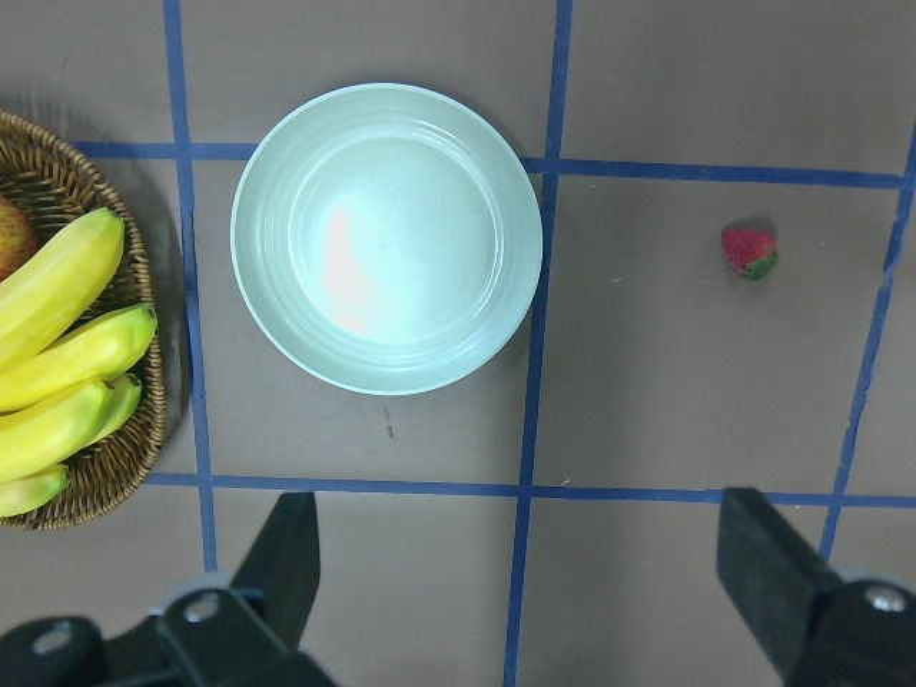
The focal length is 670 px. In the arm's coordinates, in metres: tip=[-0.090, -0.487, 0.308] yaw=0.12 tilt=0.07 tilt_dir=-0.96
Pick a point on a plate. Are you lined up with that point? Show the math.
Plate: pixel (387, 239)
Going straight down, the gripper lands at: (482, 282)
Gap right in the image: about -0.062 m
Gap up in the image: about 0.030 m
Image right, in the arm's axes = (cos(yaw), sin(yaw)) = (cos(0.12), sin(0.12)) = (0.993, 0.120)
Image up, in the arm's axes = (-sin(yaw), cos(yaw)) = (-0.120, 0.993)
Move = gap right * image right + gap up * image up = -0.062 * (0.993, 0.120) + 0.030 * (-0.120, 0.993) = (-0.065, 0.022) m
Target = tip + move = (-0.090, -0.487) + (-0.065, 0.022) = (-0.155, -0.465) m
Length of the move = sqrt((-0.065)^2 + 0.022^2) = 0.069 m
Lined up (within 0.02 m)? 0.069 >= 0.02, so no
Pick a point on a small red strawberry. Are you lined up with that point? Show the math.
Small red strawberry: pixel (752, 254)
Going straight down, the gripper lands at: (482, 282)
Gap right in the image: about 0.171 m
Gap up in the image: about 0.018 m
Image right, in the arm's axes = (cos(yaw), sin(yaw)) = (cos(0.12), sin(0.12)) = (0.993, 0.120)
Image up, in the arm's axes = (-sin(yaw), cos(yaw)) = (-0.120, 0.993)
Move = gap right * image right + gap up * image up = 0.171 * (0.993, 0.120) + 0.018 * (-0.120, 0.993) = (0.168, 0.038) m
Target = tip + move = (-0.090, -0.487) + (0.168, 0.038) = (0.078, -0.449) m
Length of the move = sqrt(0.168^2 + 0.038^2) = 0.172 m
Lined up (within 0.02 m)? 0.172 >= 0.02, so no
